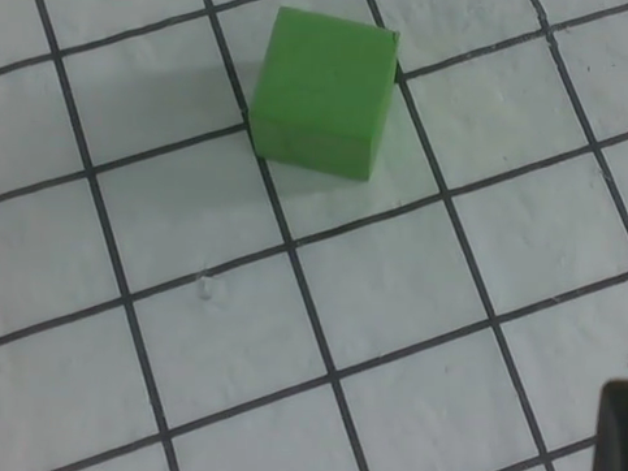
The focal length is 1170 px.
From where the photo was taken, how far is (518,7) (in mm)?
359

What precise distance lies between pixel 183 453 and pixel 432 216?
96 millimetres

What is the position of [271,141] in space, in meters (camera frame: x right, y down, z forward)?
(-0.012, -0.027, 0.330)

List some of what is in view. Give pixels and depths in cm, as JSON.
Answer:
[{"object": "green cube", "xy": [321, 93], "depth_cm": 31.5}]

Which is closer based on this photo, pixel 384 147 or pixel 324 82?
pixel 324 82

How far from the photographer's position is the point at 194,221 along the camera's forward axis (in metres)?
0.341

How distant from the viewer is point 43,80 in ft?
1.159

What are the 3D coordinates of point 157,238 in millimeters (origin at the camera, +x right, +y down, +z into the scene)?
(-45, 1, 340)

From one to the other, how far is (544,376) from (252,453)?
0.083 metres

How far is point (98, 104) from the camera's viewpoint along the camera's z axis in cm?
35.1

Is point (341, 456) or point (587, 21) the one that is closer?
point (341, 456)

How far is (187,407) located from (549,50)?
0.497 ft

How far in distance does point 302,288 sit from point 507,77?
90 mm

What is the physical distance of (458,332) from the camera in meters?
0.331

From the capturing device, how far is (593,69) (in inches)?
13.90

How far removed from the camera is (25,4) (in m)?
0.360

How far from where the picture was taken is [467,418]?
0.325 metres
